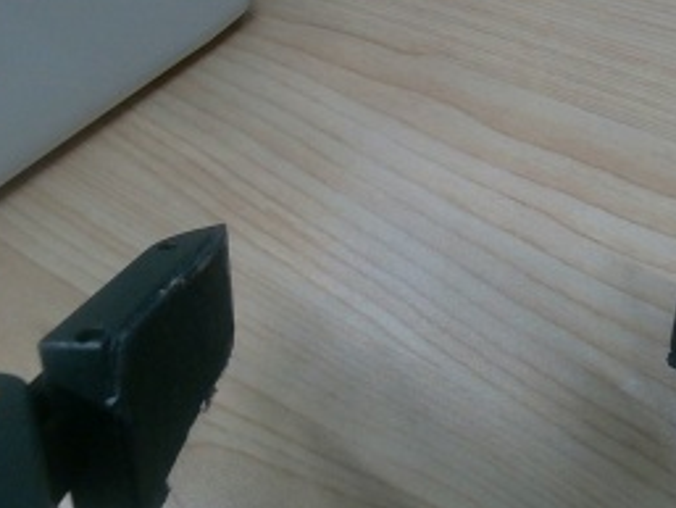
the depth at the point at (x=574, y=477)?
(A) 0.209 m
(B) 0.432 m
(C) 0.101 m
C

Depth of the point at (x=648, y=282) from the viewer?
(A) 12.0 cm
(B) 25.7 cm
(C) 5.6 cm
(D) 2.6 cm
A

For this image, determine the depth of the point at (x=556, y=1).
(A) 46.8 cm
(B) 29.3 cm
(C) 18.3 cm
C

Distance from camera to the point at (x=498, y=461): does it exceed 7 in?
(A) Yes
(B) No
B

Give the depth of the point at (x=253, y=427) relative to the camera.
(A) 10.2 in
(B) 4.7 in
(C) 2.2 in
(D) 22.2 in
B

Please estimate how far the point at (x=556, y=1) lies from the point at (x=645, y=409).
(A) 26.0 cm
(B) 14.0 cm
B

